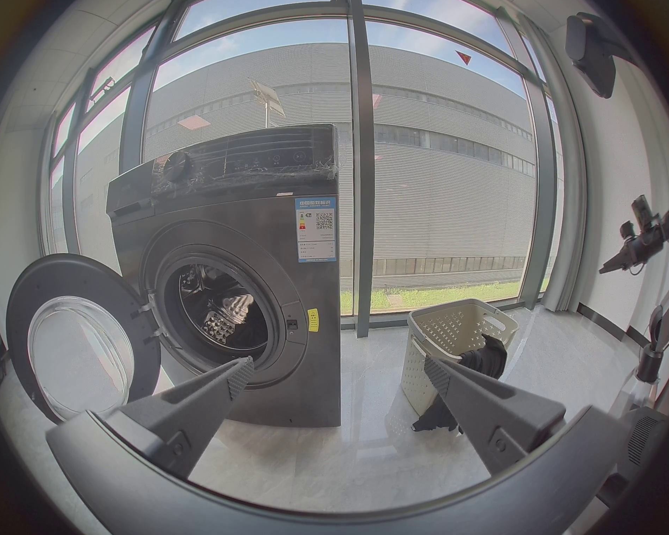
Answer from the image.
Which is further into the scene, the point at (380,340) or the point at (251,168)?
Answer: The point at (380,340), I'd say.
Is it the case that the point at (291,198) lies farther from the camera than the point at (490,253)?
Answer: no
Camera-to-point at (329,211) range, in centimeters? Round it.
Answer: I'd estimate 30 cm.
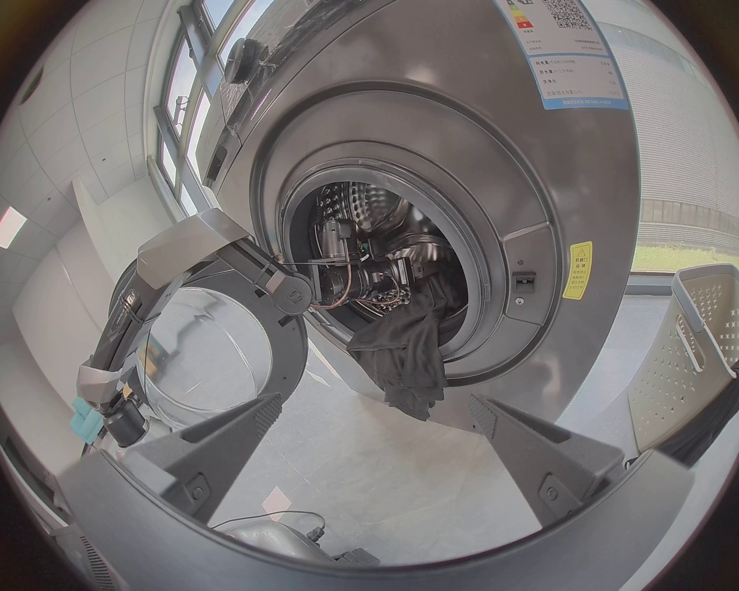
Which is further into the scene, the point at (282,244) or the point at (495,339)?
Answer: The point at (282,244), I'd say.
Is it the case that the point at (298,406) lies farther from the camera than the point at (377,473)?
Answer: yes
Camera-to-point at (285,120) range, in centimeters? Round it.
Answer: I'd estimate 16 cm.
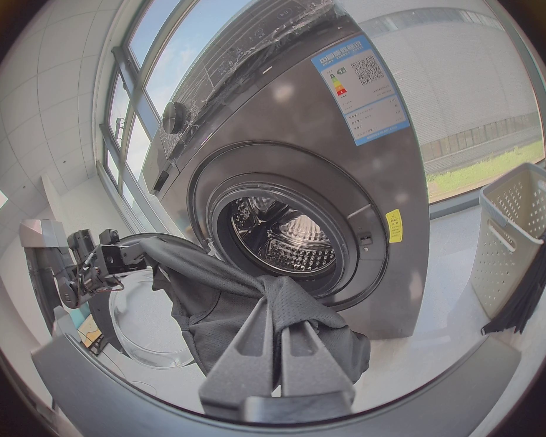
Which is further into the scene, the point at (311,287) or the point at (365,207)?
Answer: The point at (311,287), I'd say.
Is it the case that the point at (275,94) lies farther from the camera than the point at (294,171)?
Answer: no
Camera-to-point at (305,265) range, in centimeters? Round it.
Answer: I'd estimate 47 cm.
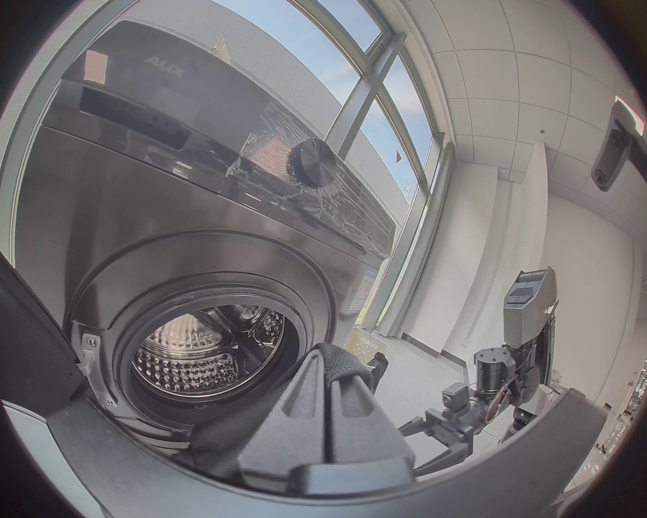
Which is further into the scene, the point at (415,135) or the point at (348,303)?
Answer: The point at (415,135), I'd say.
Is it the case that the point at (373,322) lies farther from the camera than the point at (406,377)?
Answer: yes
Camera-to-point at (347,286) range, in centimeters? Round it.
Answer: I'd estimate 34 cm.
